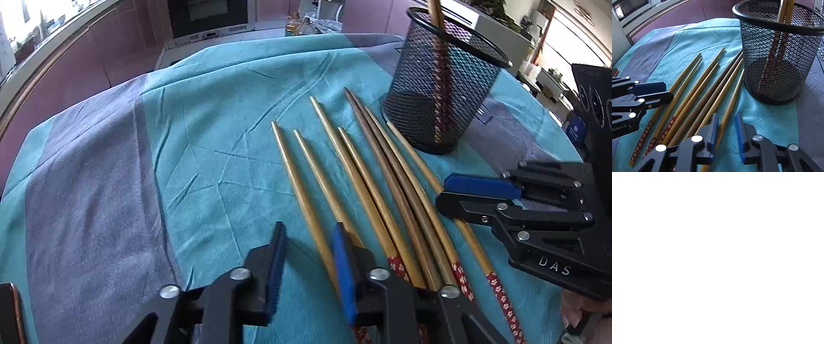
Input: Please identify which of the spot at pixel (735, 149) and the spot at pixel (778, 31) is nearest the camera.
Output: The spot at pixel (778, 31).
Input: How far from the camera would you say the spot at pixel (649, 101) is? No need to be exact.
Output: 0.13 meters.
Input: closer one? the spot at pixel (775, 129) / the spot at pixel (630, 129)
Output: The spot at pixel (630, 129).
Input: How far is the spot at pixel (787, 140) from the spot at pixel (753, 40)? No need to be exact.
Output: 0.10 meters.
